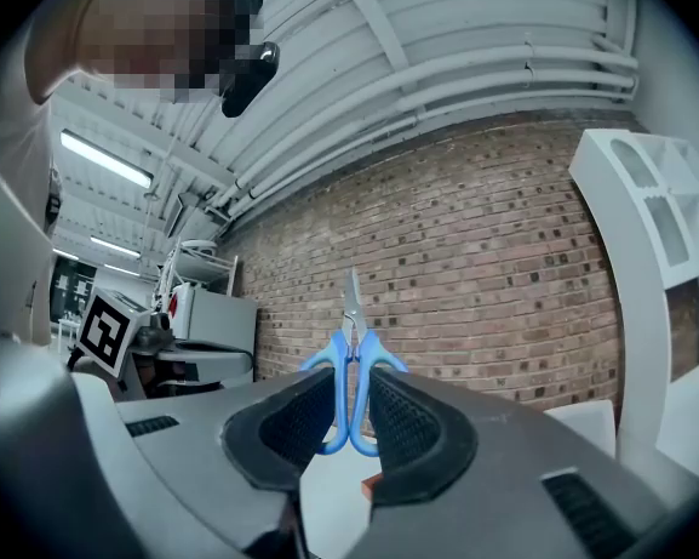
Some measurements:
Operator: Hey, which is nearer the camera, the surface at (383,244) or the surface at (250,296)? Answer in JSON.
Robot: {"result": "surface at (383,244)"}
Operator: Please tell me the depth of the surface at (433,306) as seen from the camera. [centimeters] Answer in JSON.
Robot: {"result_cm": 77.9}
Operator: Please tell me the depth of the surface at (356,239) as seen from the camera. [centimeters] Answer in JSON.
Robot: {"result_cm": 109.5}
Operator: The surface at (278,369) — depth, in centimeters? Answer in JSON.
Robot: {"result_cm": 119.1}
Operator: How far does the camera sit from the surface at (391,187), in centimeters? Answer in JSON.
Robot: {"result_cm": 105.1}
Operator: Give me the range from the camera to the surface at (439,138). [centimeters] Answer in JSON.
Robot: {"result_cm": 95.4}
